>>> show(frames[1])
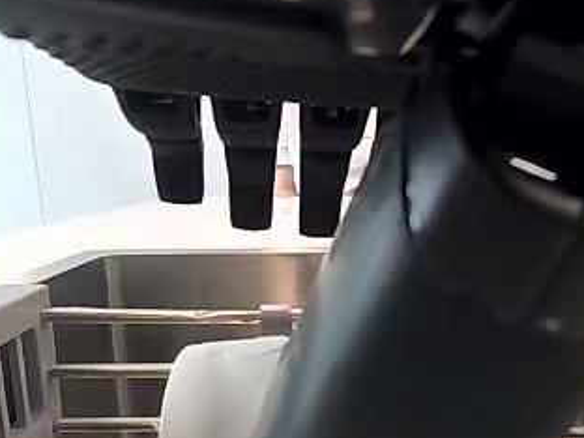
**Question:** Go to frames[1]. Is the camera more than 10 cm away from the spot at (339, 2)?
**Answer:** no

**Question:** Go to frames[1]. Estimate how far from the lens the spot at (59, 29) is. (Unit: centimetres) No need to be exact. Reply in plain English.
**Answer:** The estimated depth of the spot at (59, 29) from the camera is 6 cm.

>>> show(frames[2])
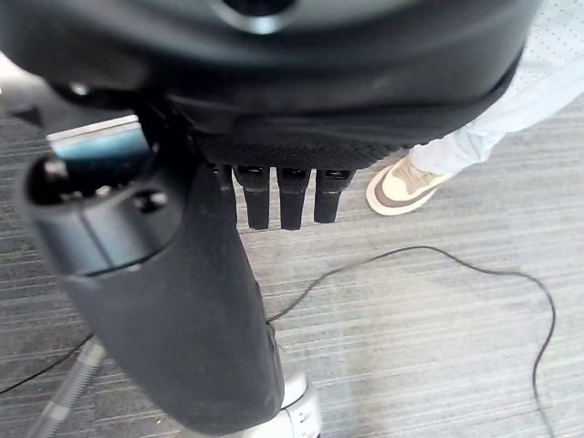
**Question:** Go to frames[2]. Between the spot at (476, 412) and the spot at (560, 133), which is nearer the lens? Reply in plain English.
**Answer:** Between the spot at (560, 133) and the spot at (476, 412), the one more in the foreground is the spot at (476, 412).

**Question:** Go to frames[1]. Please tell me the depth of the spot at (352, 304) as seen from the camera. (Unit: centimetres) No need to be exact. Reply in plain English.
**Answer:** Relative to the camera, the spot at (352, 304) sits at a depth of 6 cm.

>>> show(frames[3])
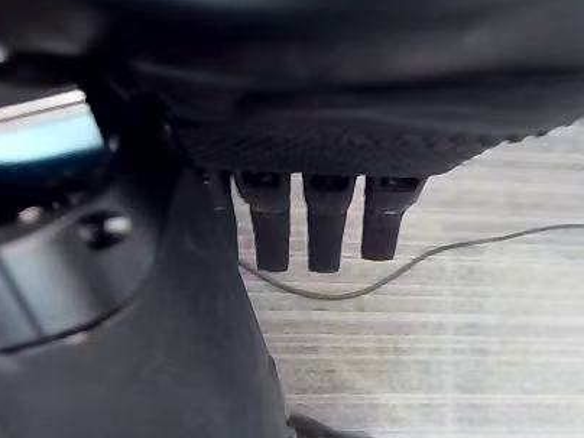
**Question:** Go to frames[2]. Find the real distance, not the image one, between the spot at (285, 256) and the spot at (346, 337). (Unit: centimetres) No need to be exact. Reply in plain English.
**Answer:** The real-world distance between the spot at (285, 256) and the spot at (346, 337) is approximately 21 cm.

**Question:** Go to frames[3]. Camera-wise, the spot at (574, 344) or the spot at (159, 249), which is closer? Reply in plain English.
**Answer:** Looking at the spot at (574, 344) and the spot at (159, 249), what sits nearer the lens is the spot at (159, 249).

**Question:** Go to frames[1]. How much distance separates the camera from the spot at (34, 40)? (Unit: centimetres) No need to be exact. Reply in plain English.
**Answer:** The estimated depth of the spot at (34, 40) from the camera is 7 cm.

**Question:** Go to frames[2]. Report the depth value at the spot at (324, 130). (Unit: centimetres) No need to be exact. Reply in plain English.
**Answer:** From the lens, the spot at (324, 130) is about 6 cm away.

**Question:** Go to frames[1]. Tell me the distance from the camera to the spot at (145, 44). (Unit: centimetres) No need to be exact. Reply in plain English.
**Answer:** The distance between the lens and the spot at (145, 44) is 7 cm.

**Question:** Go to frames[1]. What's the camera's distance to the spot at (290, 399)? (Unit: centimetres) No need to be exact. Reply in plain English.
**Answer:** Seen from the camera, the spot at (290, 399) lies at a depth of 7 cm.

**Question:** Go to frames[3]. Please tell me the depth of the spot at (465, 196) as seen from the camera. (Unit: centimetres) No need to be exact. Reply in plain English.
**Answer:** Seen from the camera, the spot at (465, 196) lies at a depth of 63 cm.

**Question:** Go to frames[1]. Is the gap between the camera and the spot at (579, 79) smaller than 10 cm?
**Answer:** yes

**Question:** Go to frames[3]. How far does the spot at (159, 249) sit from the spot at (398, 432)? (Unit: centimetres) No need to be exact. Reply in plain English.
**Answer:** Straight-line distance, the spot at (398, 432) to the spot at (159, 249): 59 cm.

